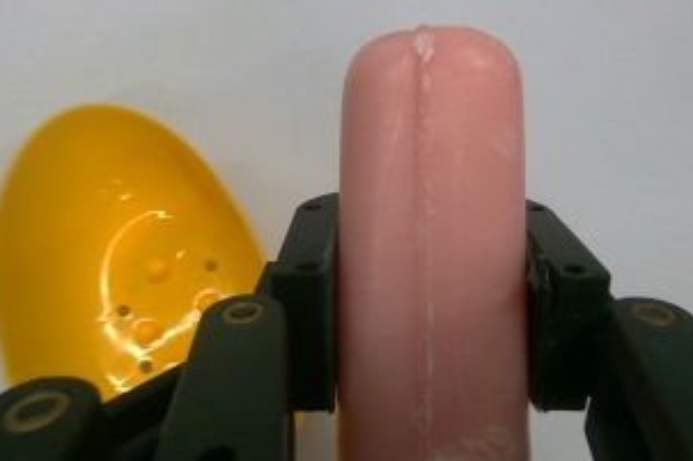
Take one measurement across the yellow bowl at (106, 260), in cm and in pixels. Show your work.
Actual size ≈ 7.6 cm
Opposite edges: (0, 358), (198, 153)
Size in the image = √((198 - 0)² + (358 - 153)²) = 285 px
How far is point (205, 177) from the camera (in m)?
0.156
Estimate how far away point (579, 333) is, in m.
0.080
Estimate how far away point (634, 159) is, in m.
0.222
